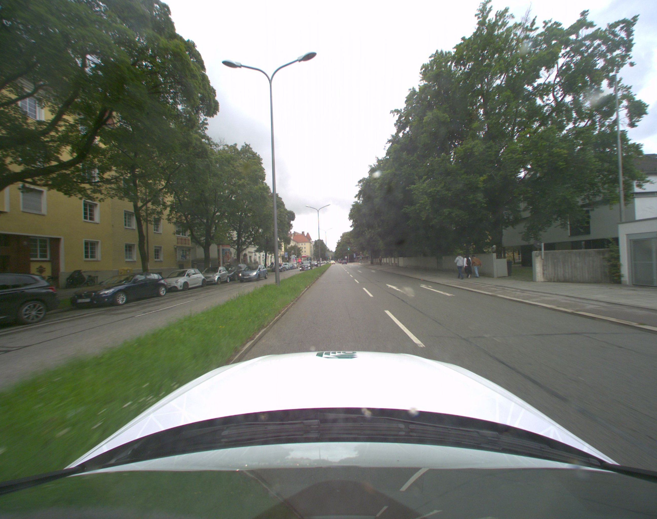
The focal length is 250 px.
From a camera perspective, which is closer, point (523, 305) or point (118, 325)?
point (118, 325)

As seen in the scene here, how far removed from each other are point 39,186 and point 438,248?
1152 inches

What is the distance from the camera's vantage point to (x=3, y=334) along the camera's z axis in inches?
265

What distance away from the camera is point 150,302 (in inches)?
457

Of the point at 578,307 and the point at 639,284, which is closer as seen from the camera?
the point at 578,307

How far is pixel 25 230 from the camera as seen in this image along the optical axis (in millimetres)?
15530

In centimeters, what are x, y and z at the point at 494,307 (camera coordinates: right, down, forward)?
(501, 150, 762)

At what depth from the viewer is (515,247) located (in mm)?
35583

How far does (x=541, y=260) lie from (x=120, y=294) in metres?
20.3

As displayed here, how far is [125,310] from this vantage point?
32.5 ft

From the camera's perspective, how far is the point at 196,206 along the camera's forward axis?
2218 centimetres

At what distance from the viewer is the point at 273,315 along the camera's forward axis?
6.11 m

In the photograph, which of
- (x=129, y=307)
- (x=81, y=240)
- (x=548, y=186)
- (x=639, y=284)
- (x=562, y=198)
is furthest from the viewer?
(x=81, y=240)

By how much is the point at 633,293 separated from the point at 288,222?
4574 cm

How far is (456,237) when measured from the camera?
65.5ft

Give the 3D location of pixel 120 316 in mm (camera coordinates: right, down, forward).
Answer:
(-7284, 1969, 8428)

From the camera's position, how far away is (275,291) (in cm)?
912

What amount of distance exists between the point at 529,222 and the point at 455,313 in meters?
13.1

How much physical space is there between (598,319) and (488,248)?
1344 cm

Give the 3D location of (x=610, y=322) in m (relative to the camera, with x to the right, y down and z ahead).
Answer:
(6.38, 1.46, 5.65)

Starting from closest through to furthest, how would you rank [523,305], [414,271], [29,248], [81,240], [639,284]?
[523,305]
[639,284]
[29,248]
[81,240]
[414,271]

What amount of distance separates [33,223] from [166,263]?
42.0 ft
